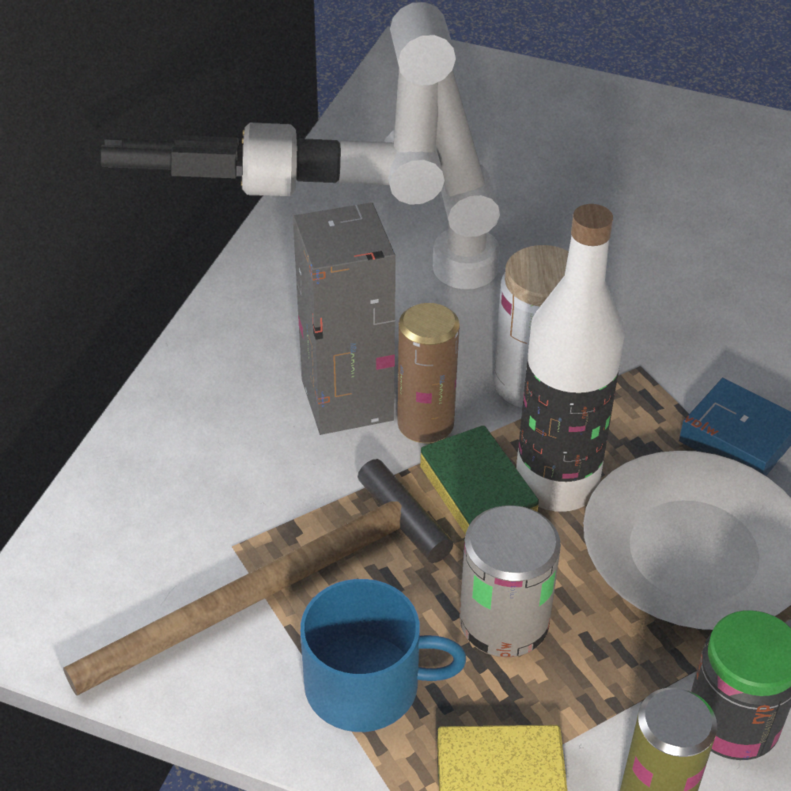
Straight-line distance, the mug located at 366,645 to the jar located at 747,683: 1 foot.
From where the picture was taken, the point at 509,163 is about 5 feet away.
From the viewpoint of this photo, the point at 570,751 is 4 feet away.
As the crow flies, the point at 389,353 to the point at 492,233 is 1 foot.
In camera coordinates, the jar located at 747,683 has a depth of 3 feet.
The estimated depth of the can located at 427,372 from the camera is 4 feet.
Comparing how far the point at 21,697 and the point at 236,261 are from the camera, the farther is the point at 236,261.
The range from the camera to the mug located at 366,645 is 4 feet.
